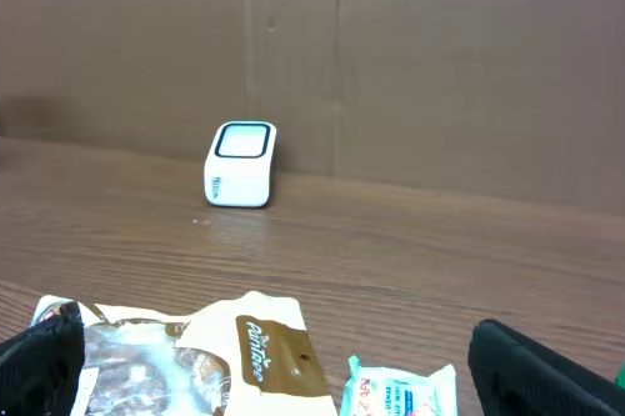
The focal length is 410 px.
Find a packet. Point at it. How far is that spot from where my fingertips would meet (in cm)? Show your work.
Where the fingertips would meet: at (276, 338), depth ≈ 9.5 cm
Packet: at (388, 391), depth ≈ 26.0 cm
Ahead = object depth − fingertip depth = 26.0 − 9.5 = 16.5 cm
Right of the fingertips ≈ 7.1 cm
Down from the fingertips ≈ 9.6 cm
Total distance = √(ahead² + right² + down²) = √(16.5² + 7.1² + 9.6²) = 20.4 cm
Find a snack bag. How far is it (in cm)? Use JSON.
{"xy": [221, 361], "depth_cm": 28.4}
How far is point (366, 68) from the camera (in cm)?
56.4
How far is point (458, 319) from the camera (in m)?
0.355
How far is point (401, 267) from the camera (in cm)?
42.3
